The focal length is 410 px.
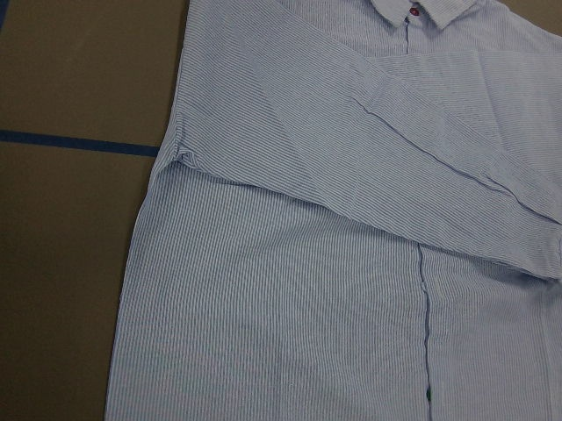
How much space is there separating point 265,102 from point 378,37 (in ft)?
0.548

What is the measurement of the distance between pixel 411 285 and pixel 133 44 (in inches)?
13.66

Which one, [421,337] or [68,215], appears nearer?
[68,215]

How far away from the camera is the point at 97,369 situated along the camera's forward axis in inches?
11.99

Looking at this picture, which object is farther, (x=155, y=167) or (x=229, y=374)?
(x=155, y=167)

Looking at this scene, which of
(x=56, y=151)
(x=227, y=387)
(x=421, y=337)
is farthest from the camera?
(x=421, y=337)

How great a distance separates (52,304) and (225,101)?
23.0 cm

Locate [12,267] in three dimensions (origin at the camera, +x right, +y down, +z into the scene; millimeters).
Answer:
(-206, 42, 311)

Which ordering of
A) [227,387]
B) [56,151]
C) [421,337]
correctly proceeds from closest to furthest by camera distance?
[227,387] < [56,151] < [421,337]

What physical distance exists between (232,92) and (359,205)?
6.47 inches

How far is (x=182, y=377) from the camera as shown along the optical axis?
31.5cm

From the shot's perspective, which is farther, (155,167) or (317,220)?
(317,220)

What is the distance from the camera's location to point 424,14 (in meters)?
0.486

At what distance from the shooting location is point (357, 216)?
1.260 ft

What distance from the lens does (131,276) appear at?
12.88 inches

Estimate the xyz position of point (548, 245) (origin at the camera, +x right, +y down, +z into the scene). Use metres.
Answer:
(0.278, 0.034, 0.424)

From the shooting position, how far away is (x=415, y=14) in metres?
0.482

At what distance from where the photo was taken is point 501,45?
506mm

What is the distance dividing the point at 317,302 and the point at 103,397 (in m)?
0.182

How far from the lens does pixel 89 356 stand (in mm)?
306

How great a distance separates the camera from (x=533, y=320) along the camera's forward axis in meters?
0.402

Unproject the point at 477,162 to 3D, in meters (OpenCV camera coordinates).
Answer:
(0.209, -0.054, 0.437)

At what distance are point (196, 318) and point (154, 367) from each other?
4.7cm
